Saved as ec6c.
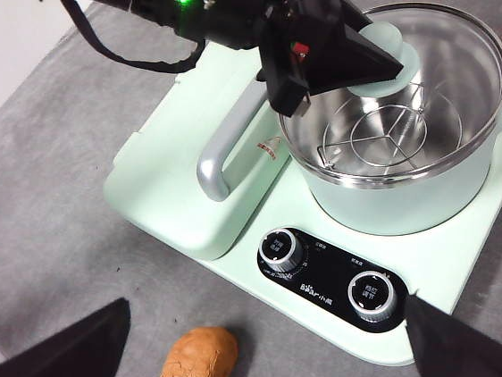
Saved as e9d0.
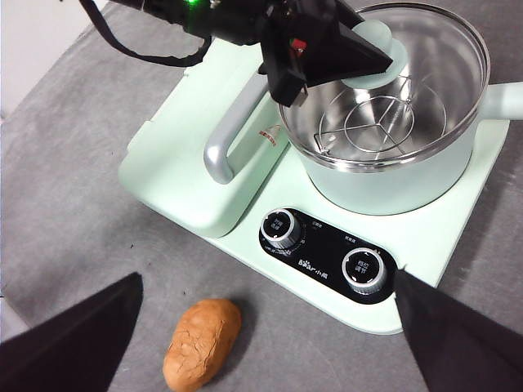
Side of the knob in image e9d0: right.
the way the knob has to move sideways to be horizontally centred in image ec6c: left.
